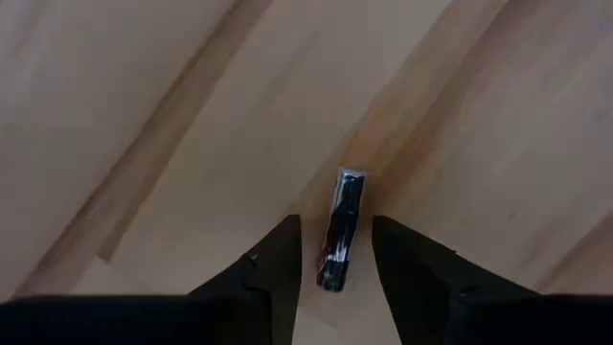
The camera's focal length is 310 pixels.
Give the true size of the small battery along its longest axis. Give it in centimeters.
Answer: Roughly 4 centimeters.
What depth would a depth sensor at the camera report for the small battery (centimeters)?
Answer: Approximately 11 centimeters.
